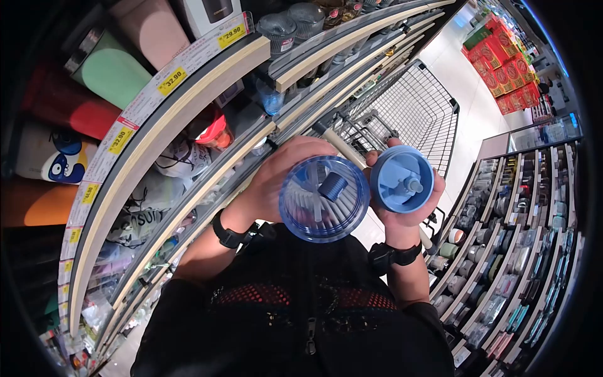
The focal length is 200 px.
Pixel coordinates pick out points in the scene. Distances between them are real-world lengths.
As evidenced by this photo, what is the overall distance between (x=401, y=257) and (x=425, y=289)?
120 millimetres

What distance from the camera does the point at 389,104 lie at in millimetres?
980

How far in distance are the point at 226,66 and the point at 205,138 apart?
19.9cm

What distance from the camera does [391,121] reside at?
0.983 meters

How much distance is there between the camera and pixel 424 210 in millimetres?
228

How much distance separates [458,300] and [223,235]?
1.459 meters

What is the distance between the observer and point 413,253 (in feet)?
0.923

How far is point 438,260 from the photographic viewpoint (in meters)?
1.194

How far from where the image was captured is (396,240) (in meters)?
0.291

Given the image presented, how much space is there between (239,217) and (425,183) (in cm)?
25.9

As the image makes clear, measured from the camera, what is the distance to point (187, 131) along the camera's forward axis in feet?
1.108

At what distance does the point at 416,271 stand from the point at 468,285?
1.179 metres

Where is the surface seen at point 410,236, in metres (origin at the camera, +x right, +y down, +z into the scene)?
(0.195, 0.082, 0.276)

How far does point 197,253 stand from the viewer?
0.294 metres

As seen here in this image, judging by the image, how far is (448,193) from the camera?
143.7 centimetres

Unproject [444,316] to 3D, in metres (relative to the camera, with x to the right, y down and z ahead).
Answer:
(0.991, 0.846, 0.760)

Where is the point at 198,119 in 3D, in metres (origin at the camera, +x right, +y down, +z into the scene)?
(-0.184, -0.132, 0.329)
